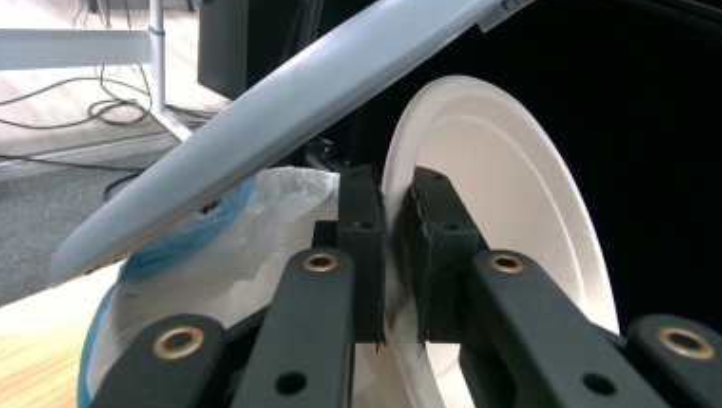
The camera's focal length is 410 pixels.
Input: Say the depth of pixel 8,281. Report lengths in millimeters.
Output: 1090 mm
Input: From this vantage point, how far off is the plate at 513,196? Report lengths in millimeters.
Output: 209 mm
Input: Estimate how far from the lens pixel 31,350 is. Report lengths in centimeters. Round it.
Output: 37 cm
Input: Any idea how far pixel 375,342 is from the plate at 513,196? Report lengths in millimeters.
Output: 146 mm
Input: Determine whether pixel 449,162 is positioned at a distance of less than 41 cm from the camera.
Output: yes
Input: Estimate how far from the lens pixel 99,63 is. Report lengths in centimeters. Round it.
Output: 167 cm
